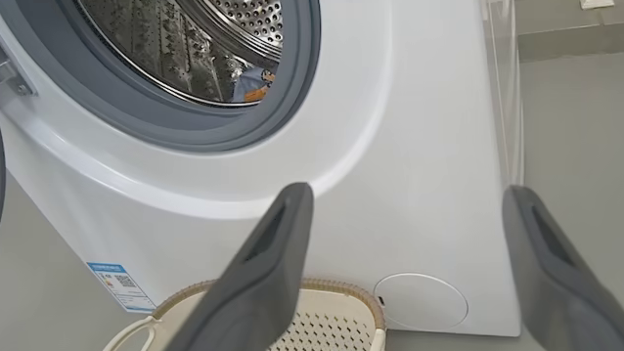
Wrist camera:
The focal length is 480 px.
The depth of the spot at pixel (54, 349) minus the depth of the spot at pixel (111, 242) comes out to 14 centimetres.
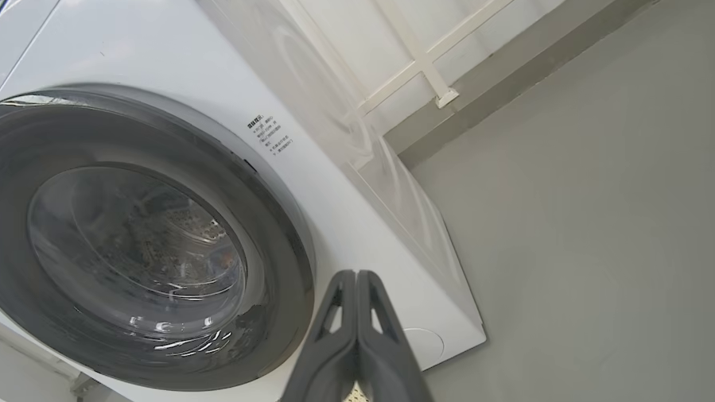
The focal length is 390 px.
The depth of the spot at pixel (507, 217) minus the depth of the spot at pixel (40, 162) comes out to 37 centimetres.
